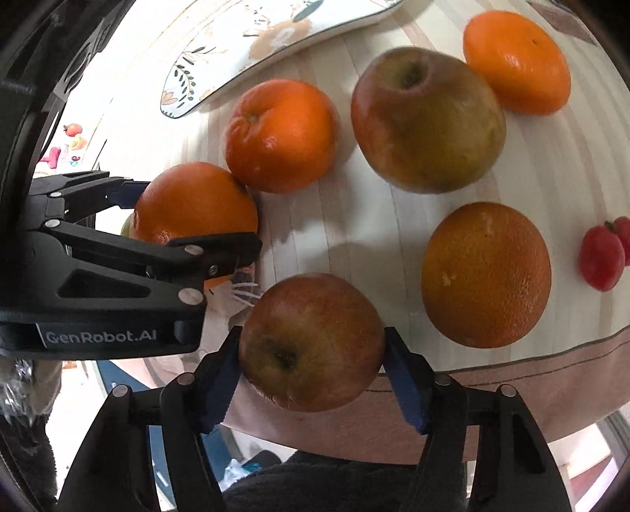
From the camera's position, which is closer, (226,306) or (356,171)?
(356,171)

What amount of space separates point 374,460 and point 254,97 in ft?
0.77

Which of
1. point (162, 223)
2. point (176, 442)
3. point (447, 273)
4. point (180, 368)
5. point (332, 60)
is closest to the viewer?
point (176, 442)

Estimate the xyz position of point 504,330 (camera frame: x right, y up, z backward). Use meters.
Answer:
(0.063, -0.021, -0.061)

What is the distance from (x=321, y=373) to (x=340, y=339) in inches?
0.54

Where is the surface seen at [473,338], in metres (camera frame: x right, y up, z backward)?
(0.057, -0.025, -0.070)

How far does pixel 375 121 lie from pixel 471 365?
125 mm

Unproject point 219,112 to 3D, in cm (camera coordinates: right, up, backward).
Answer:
(-8.3, 13.7, -17.1)

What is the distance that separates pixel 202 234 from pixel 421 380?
11.1cm

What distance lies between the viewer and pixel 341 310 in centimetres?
8.8

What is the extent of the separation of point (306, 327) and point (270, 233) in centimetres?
8.6

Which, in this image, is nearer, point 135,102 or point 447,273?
point 447,273

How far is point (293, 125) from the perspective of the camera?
0.303 ft

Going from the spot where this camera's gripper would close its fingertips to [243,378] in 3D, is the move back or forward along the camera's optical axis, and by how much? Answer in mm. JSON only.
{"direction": "forward", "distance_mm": 46}

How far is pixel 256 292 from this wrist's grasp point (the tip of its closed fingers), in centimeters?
5.4

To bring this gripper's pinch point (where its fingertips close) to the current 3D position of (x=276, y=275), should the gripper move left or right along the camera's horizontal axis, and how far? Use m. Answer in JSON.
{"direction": "left", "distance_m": 0.024}

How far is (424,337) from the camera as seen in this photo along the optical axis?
0.12 meters

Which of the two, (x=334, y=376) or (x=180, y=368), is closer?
(x=334, y=376)

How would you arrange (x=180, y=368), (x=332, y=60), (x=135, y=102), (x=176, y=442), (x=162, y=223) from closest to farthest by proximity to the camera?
(x=176, y=442) < (x=162, y=223) < (x=332, y=60) < (x=180, y=368) < (x=135, y=102)

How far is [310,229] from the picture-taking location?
0.14 m

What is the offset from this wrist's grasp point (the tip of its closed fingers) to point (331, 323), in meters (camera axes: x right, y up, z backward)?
(0.005, 0.017, 0.046)

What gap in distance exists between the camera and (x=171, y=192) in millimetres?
102

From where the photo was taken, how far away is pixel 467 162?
2.56 inches

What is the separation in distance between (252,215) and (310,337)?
0.257 ft

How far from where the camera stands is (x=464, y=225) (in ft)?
0.23

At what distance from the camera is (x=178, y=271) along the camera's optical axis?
0.08m

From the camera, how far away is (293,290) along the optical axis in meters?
0.09
